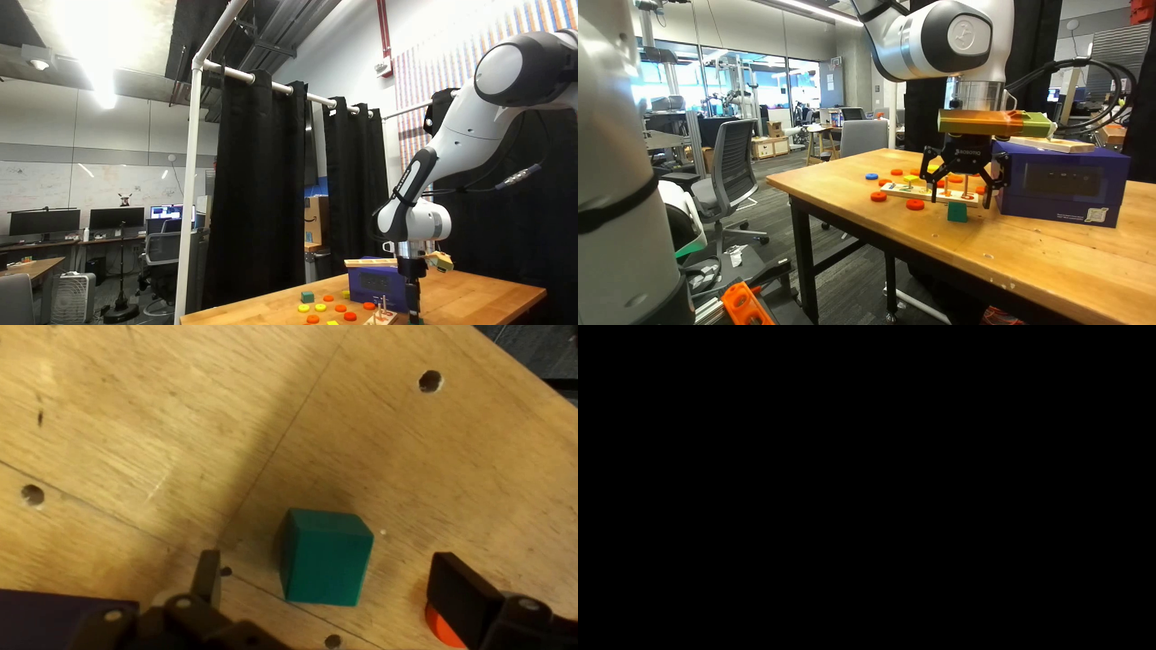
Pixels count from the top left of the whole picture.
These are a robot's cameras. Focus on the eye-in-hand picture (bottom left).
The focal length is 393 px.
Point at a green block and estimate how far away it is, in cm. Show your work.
Location: (329, 559)
Opposite edges: (321, 604), (330, 511)
Span in the image = sqrt((330 - 321)**2 + (604 - 511)**2) = 93 px
Actual span ~ 3.9 cm
Distance from the camera = focal length * actual span / span in the image = 393 * 3.9 / 93 = 16.5 cm
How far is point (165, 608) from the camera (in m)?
0.11
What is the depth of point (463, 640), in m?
0.13
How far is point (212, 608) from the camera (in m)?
0.11
